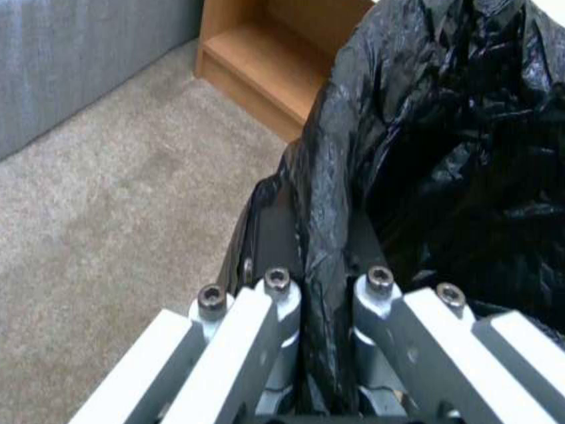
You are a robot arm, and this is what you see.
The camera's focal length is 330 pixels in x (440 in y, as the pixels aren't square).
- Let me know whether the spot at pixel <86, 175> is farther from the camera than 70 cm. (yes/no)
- No
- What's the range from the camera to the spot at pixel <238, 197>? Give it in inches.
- 22.8 in from the camera.
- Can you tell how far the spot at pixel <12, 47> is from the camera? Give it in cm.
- 39.2 cm or so.
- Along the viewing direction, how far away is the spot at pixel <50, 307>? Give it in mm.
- Roughly 379 mm from the viewpoint.
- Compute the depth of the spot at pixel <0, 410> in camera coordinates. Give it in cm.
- Close to 31.7 cm.
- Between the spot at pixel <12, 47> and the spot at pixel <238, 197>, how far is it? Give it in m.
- The distance is about 0.345 m.
